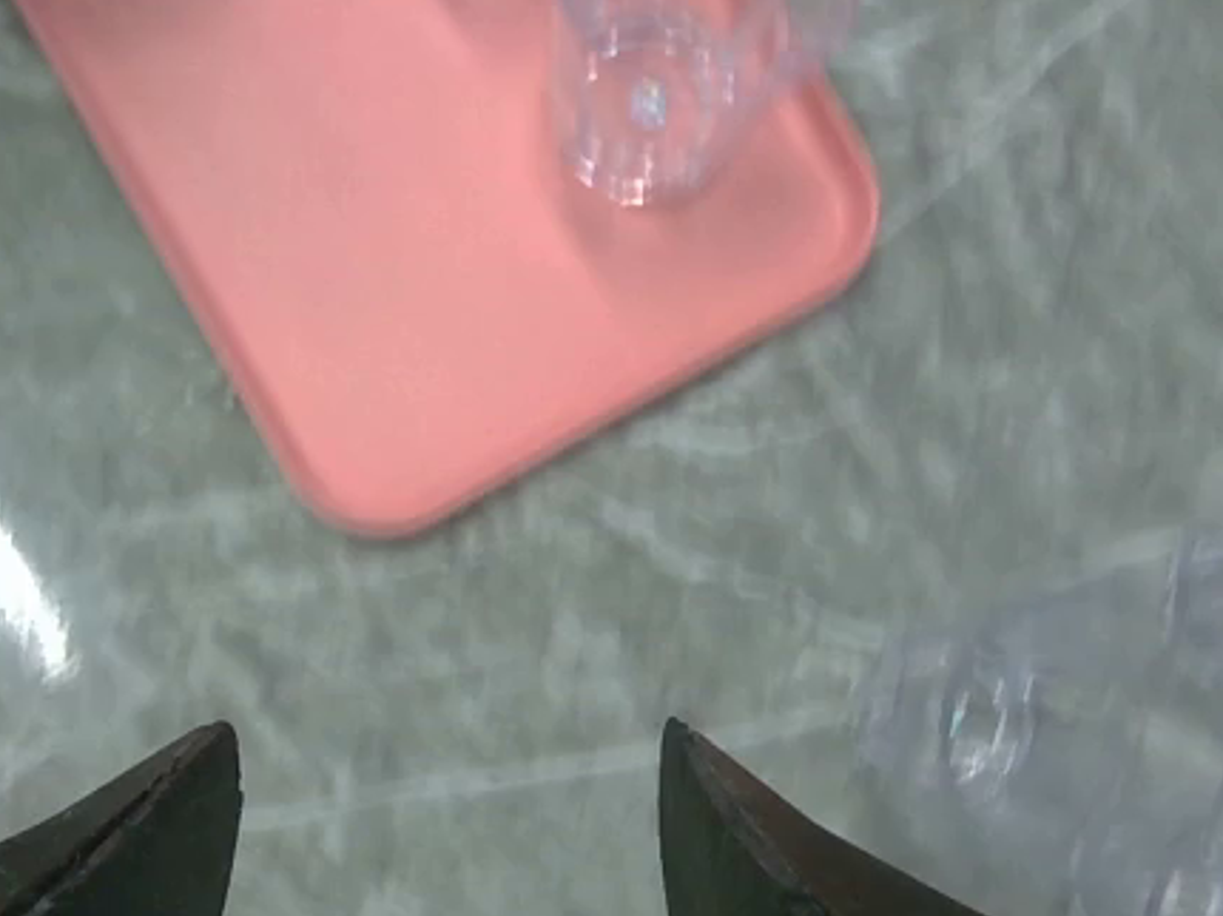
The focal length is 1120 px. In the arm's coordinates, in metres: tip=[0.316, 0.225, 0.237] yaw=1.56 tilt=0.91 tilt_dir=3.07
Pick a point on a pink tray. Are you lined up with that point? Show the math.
Pink tray: pixel (425, 308)
Spot straight below the gripper: (428, 694)
Gap right in the picture ~ -0.001 m
Gap up in the picture ~ 0.129 m
Picture right, in the arm's axes = (cos(yaw), sin(yaw)) = (cos(1.56), sin(1.56)) = (0.011, 1.000)
Picture up, in the arm's axes = (-sin(yaw), cos(yaw)) = (-1.000, 0.011)
Move = gap right * picture right + gap up * picture up = -0.001 * (0.011, 1.000) + 0.129 * (-1.000, 0.011) = (-0.129, 0.000) m
New position = tip + move = (0.316, 0.225) + (-0.129, 0.000) = (0.187, 0.225) m
Distance to move = sqrt((-0.129)**2 + 0.000**2) = 0.129 m
Lined up (within 0.02 m)? 0.129 >= 0.02, so no
